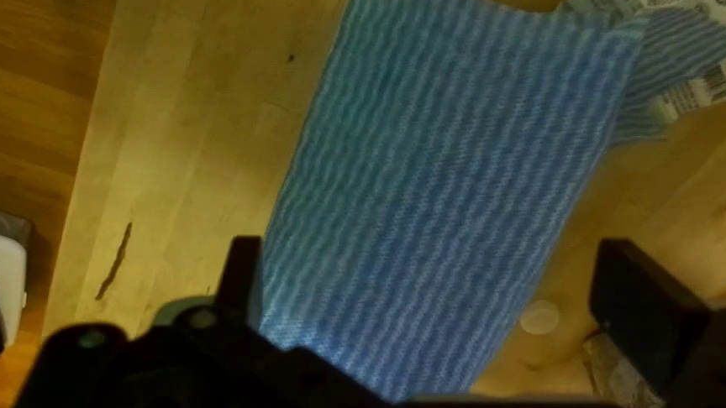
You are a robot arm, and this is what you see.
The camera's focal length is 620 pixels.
camera distance: pixel (611, 154) less than the cloth @ (439, 189)? -> No
How much distance separates the camera from pixel (47, 267)? Reply in plain English. -> Roughly 164.3 centimetres.
which one is more distant pixel (703, 364) or pixel (44, 287)
Reply in plain English. -> Pixel (44, 287) is the farther one.
Would you say pixel (639, 338) or pixel (467, 118) is farther from the camera? Reply in plain English. -> That would be pixel (467, 118).
how far away is pixel (320, 44) from the camera in this shot
Reply in plain English. -> I'd say 32.9 centimetres.
